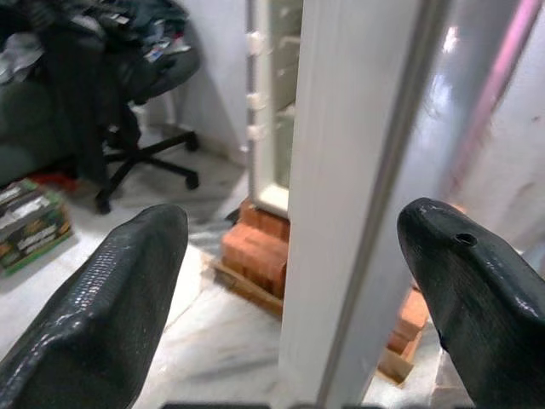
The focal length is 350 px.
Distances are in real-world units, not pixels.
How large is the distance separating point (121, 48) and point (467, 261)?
44.81 inches

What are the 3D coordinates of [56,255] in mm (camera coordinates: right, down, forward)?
(-722, 171, 1119)

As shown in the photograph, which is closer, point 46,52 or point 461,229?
point 461,229

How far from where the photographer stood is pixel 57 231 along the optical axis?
113.1 centimetres

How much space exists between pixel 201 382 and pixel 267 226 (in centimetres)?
43.9

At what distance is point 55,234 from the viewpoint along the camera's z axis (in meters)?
1.129

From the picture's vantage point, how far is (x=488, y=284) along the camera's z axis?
6.3cm

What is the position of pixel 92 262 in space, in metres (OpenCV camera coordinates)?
(-0.035, 0.011, 0.064)

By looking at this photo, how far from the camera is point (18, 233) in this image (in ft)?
3.348

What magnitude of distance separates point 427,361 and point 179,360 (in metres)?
0.633

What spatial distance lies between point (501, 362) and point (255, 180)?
891 millimetres

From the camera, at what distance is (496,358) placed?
2.47 inches

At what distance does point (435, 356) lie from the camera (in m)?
0.884

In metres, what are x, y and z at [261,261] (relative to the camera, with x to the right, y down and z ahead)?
(-0.042, 0.161, 0.954)

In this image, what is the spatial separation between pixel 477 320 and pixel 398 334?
81.6 cm

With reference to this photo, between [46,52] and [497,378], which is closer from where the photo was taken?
[497,378]

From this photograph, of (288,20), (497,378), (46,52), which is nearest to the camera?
(497,378)

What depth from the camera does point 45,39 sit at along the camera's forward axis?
890mm

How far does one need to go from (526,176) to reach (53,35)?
129.9 centimetres

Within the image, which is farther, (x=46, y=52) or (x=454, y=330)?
(x=46, y=52)

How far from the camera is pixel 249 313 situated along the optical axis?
0.963 m

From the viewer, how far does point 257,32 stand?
720mm

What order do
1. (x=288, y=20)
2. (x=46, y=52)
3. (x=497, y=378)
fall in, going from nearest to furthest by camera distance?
(x=497, y=378) → (x=288, y=20) → (x=46, y=52)
